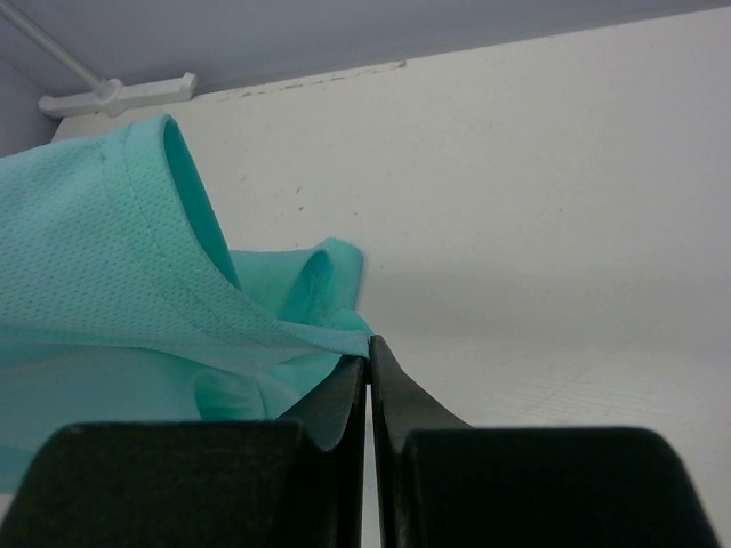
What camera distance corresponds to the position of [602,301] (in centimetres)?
35.9

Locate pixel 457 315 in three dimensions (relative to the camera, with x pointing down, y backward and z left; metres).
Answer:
(0.030, -0.397, -0.073)

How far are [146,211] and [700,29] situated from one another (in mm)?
528

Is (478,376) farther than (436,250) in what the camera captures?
No

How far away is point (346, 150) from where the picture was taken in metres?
0.525

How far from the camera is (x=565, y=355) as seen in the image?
35.2cm

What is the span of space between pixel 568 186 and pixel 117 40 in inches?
26.53

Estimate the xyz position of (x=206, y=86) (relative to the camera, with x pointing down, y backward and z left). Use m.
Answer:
(-0.303, -0.692, 0.261)

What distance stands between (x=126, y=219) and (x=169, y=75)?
2.330 ft

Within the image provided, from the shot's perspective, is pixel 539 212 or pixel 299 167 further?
pixel 299 167

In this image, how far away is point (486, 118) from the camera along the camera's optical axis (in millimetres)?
473

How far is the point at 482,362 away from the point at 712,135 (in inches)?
10.94

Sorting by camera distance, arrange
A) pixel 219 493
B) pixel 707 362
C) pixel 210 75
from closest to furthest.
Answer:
pixel 219 493, pixel 707 362, pixel 210 75

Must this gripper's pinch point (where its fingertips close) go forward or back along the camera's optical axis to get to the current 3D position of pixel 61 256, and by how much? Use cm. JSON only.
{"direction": "back", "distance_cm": 2.1}

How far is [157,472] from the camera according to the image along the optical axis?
1.26 inches

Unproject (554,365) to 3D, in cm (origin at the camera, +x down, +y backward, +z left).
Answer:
(6.7, -35.3, -14.2)

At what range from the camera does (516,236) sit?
40.7cm

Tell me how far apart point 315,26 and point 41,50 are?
472 mm

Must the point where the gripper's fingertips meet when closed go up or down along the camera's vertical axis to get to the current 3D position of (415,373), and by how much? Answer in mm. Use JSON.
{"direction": "down", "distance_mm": 63}

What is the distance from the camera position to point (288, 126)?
578 millimetres

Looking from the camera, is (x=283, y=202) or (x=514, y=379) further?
(x=283, y=202)

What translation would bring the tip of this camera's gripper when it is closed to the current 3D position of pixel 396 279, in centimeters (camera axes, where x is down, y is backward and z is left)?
(-2.0, -28.4, -2.3)

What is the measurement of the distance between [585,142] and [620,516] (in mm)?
455

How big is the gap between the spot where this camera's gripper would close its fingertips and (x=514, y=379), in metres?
0.246

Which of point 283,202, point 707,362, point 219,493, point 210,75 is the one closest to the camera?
point 219,493

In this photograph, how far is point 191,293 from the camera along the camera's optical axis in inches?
4.98

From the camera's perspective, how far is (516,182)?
1.408 feet
